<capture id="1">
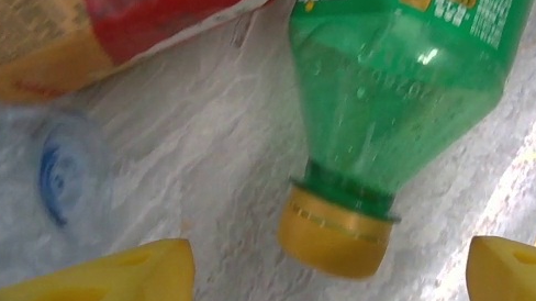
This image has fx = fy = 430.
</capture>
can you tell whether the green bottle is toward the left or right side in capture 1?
right
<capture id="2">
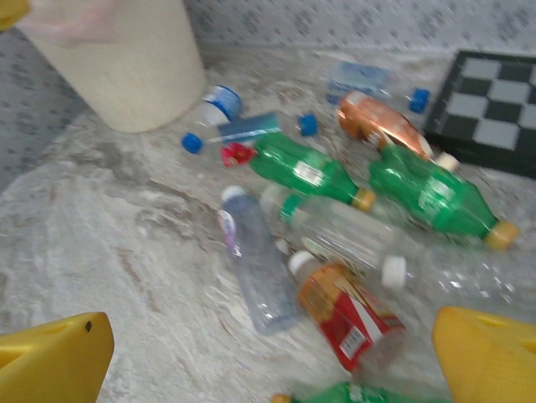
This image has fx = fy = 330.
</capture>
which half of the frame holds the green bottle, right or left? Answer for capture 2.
right
